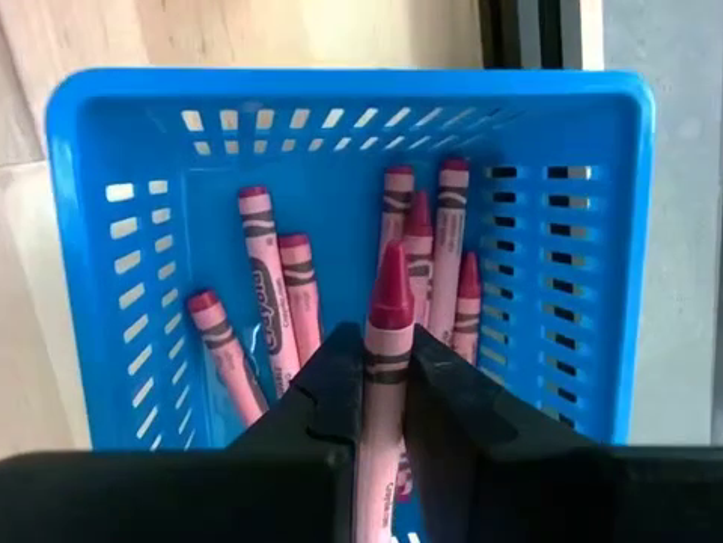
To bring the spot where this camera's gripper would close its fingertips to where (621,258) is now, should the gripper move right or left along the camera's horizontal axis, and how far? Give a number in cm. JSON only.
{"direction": "right", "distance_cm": 5.0}

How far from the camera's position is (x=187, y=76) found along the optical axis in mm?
78

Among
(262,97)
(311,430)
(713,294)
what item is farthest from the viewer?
(713,294)

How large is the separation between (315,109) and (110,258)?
0.047m

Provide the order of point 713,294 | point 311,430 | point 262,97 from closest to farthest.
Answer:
point 311,430
point 262,97
point 713,294

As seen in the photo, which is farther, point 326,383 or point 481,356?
point 481,356

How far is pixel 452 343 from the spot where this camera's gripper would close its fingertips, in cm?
5.0

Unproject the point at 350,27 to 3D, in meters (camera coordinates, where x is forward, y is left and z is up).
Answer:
(0.138, 0.003, 0.069)

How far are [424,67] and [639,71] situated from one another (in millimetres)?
1213

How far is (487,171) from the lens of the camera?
145mm

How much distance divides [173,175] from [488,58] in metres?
0.097

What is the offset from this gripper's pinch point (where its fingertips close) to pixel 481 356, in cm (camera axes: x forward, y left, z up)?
(4.9, -3.2, -0.9)

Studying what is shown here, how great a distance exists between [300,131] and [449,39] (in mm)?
64

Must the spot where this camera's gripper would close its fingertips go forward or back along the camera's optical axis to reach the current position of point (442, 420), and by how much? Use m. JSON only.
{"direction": "back", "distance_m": 0.035}

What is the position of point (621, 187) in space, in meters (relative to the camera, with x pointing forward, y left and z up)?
(0.106, -0.055, 0.018)

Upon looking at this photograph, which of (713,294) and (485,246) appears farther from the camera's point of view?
(713,294)

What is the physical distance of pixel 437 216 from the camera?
0.480 feet

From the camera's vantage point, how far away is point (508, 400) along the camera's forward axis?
0.073 m

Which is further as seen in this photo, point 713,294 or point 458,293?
point 713,294

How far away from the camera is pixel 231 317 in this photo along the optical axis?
0.142m

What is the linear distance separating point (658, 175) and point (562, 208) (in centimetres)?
127.5

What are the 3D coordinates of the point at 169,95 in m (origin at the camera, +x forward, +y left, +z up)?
(0.078, 0.031, 0.029)

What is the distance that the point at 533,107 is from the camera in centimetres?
10.4

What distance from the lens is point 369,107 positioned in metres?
0.094

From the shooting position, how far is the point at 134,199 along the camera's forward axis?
3.96 inches

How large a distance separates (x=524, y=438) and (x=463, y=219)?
0.301 feet

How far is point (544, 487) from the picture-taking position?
4.8 cm
